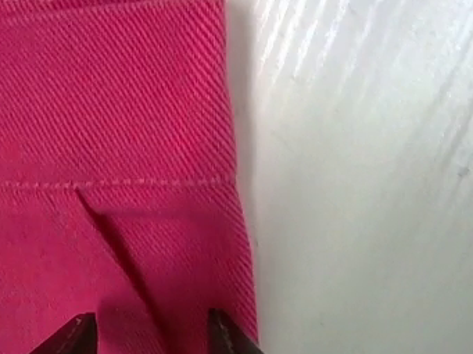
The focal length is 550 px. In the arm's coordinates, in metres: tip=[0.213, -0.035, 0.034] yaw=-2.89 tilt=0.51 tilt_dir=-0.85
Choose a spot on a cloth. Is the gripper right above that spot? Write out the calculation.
Cloth: at (151, 329)
Going straight down, the gripper lands at: (162, 307)
Gap right in the picture: about -0.003 m
Gap up in the picture: about -0.007 m
Picture right, in the arm's axes = (cos(yaw), sin(yaw)) = (cos(-2.89), sin(-2.89)) = (-0.969, -0.249)
Picture up, in the arm's axes = (-sin(yaw), cos(yaw)) = (0.249, -0.969)
Move = gap right * picture right + gap up * picture up = -0.003 * (-0.969, -0.249) + (-0.007) * (0.249, -0.969) = (0.001, 0.008) m
Goal = tip + move = (0.213, -0.035) + (0.001, 0.008) = (0.214, -0.027) m
Distance to move = sqrt(0.001^2 + 0.008^2) = 0.008 m
Lined up (within 0.02 m)? 0.008 < 0.02, so yes
